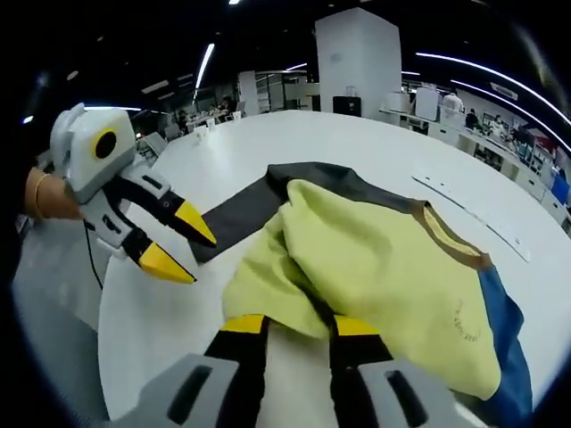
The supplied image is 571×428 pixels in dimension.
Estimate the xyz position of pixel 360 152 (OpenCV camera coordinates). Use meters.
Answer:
(0.166, -0.189, 0.424)

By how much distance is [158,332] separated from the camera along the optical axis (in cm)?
12.0

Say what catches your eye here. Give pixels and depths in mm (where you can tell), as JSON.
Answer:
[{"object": "garment", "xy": [384, 259]}, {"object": "white table", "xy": [358, 147], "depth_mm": 460}]

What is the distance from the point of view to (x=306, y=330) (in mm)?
110

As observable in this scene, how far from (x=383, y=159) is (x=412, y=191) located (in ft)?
0.514

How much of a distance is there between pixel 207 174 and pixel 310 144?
0.952ft

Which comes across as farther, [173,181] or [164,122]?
[164,122]

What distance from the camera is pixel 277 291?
0.419 feet

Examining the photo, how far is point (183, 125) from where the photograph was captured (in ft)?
14.061

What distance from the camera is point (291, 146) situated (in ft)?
1.604

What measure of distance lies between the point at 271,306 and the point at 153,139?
1.317m

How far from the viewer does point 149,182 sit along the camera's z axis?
13.3 cm

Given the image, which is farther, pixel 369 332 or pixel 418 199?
pixel 418 199

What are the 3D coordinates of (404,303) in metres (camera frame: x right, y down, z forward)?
(0.078, 0.053, 0.109)

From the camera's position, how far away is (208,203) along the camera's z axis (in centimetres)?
28.4

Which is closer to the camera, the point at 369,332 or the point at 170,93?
the point at 369,332

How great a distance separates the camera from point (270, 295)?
0.126 metres
